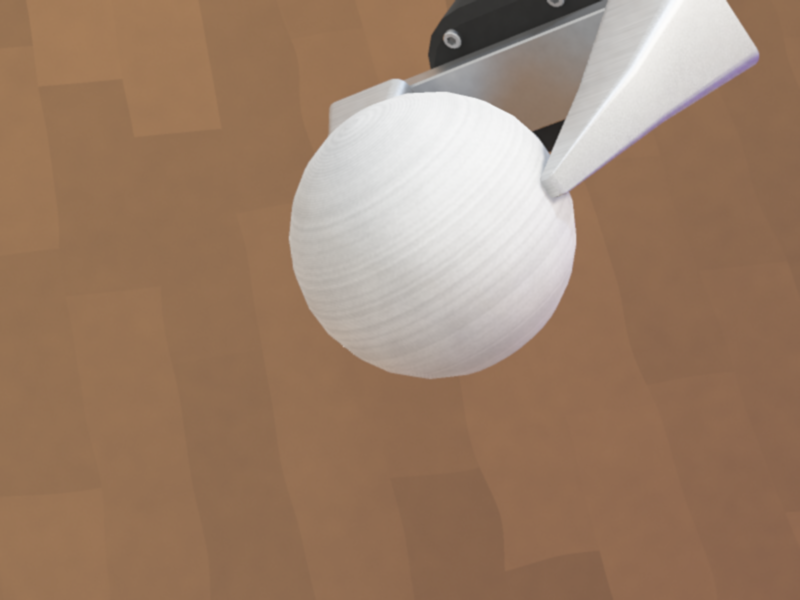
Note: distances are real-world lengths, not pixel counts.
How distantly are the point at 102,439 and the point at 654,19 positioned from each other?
106.5cm

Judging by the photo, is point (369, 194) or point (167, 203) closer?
point (369, 194)

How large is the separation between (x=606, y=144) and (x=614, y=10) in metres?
0.040

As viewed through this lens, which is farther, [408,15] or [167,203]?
[408,15]

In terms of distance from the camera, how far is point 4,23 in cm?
187.4

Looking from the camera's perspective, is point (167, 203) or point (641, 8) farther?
point (167, 203)

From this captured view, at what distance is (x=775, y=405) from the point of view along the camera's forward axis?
168.0cm

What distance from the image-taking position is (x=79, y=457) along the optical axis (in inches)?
63.99

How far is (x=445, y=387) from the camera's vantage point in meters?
1.676

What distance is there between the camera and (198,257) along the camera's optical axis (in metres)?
1.738

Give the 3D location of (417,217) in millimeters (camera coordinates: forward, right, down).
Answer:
(583, 4, -18)

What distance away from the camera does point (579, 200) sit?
1.789 metres

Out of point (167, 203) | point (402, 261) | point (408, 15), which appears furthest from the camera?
point (408, 15)

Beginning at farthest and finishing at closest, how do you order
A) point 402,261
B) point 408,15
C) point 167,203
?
point 408,15 → point 167,203 → point 402,261

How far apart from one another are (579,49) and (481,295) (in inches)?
3.44

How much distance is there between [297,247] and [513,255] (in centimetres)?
5.1

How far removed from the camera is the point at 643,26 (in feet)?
2.005

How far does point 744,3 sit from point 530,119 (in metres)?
1.290

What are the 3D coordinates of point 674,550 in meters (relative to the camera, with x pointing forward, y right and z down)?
(1.602, 0.166, 0.152)

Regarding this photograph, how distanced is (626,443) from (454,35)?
100.9 centimetres

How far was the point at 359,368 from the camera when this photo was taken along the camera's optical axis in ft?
5.521

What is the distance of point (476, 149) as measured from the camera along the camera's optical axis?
59.0cm

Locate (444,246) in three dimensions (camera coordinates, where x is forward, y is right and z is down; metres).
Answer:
(0.583, 0.010, -0.012)
